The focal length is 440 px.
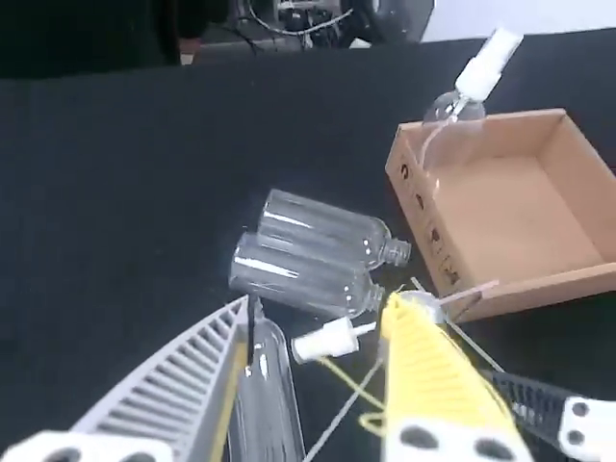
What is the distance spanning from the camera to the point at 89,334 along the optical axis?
0.305 m

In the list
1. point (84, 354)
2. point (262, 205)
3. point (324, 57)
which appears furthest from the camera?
point (324, 57)

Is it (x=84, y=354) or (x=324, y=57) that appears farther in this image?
(x=324, y=57)

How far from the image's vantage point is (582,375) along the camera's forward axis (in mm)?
313

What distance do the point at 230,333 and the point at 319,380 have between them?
0.210 metres

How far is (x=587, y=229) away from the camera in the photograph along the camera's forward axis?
37.3 cm

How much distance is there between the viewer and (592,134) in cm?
44.1

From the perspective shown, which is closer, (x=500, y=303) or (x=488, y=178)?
(x=500, y=303)

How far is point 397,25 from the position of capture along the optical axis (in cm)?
132.3

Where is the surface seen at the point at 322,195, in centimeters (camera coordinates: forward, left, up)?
(38.0, -2.3, 2.5)

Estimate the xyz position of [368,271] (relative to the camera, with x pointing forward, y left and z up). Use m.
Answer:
(0.315, -0.052, -0.034)

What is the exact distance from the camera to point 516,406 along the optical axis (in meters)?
0.182

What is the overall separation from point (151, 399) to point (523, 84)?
0.512 meters

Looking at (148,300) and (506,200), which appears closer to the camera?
(148,300)

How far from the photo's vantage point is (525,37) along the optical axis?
52.0 cm

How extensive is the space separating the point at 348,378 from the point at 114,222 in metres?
0.218

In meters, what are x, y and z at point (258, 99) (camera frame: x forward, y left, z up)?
(0.433, 0.037, 0.124)

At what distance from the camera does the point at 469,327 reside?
0.325 meters

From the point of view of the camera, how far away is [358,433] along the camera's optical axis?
28.3 centimetres

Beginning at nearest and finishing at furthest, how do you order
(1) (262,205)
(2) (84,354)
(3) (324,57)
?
(2) (84,354), (1) (262,205), (3) (324,57)

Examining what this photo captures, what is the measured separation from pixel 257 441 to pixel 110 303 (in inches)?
5.72

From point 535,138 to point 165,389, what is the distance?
1.338ft

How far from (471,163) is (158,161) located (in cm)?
28.4
